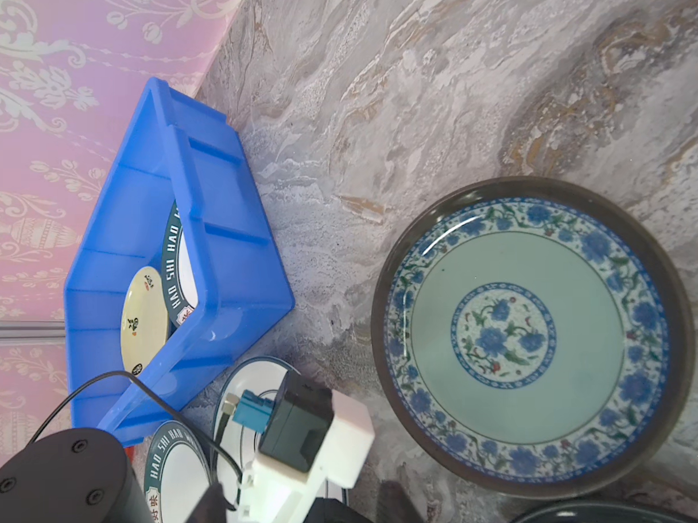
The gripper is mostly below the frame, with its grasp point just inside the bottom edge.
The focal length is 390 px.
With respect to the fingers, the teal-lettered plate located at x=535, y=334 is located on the right.
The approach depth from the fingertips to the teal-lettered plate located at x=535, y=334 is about 11 cm.
